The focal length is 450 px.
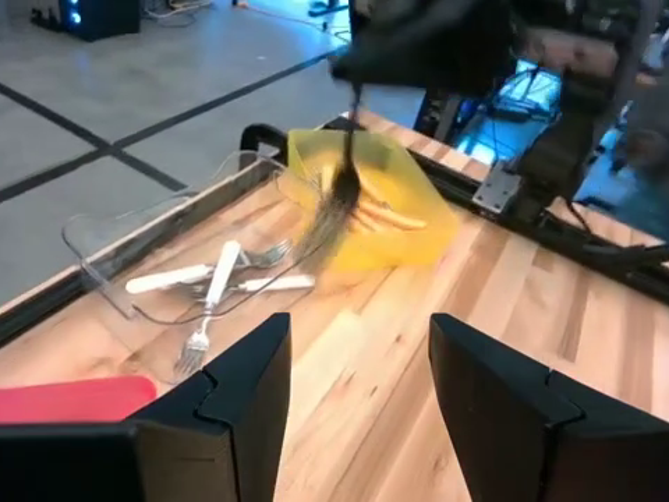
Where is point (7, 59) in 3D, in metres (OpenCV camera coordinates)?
(-1.927, -1.130, 2.580)

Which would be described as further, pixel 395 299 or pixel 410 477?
pixel 395 299

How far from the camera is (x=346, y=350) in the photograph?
495mm

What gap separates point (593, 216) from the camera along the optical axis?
2.694ft

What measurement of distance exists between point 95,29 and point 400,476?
348.3cm

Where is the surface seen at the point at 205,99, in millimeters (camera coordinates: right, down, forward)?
(-781, -914, 2705)

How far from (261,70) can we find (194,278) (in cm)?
300.0

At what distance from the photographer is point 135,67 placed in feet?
9.28

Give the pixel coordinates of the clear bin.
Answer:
(169, 258)

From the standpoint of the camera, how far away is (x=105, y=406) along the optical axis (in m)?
0.34

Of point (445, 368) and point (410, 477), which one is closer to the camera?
point (445, 368)

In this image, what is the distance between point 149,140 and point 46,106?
0.60 m

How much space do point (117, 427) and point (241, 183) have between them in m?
0.65

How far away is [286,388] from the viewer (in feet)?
0.31

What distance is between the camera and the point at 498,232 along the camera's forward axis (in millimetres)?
729

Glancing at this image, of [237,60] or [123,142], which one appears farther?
[237,60]

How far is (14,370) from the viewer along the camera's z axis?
1.309 ft

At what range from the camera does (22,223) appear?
166.5 cm
